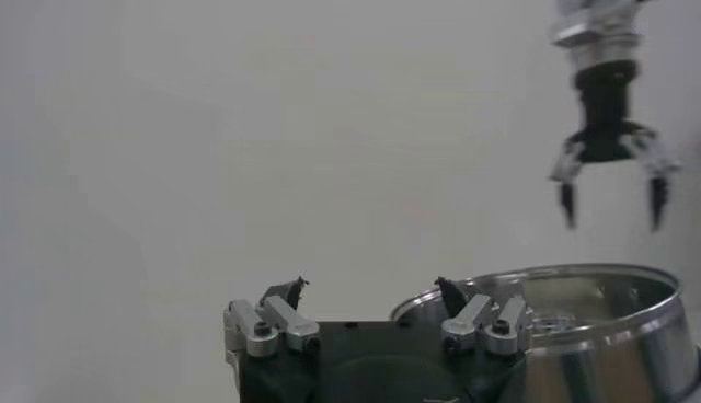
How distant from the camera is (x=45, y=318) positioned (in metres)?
0.62

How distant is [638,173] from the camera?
2.812 feet

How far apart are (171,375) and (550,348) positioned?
0.64 metres

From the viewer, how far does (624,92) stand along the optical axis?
41.8 cm

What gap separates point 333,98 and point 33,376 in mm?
732

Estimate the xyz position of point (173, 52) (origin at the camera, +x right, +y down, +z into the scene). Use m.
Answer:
(-0.332, -0.291, 0.672)

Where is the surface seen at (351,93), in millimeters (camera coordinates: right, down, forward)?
(1, -232, 736)

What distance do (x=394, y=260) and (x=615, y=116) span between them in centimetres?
43.7

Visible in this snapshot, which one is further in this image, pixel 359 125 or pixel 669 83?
pixel 669 83

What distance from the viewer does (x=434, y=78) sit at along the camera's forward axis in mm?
772

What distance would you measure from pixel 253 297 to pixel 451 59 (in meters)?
0.64

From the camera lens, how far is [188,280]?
2.185ft

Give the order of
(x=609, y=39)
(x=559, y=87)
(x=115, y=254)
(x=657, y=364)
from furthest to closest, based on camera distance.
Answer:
(x=559, y=87) → (x=115, y=254) → (x=609, y=39) → (x=657, y=364)

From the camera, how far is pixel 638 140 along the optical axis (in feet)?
1.32

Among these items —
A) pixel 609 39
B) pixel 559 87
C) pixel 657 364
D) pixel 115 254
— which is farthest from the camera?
pixel 559 87

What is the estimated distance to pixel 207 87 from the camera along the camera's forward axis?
68.2cm

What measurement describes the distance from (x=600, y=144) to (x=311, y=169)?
472mm

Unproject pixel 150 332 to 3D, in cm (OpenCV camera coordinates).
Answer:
(-36.4, 22.7, 65.2)

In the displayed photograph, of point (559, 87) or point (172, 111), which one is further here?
point (559, 87)

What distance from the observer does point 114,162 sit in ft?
2.13

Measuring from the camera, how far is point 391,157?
29.30 inches

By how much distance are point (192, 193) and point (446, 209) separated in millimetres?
504

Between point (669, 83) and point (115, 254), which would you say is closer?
point (115, 254)
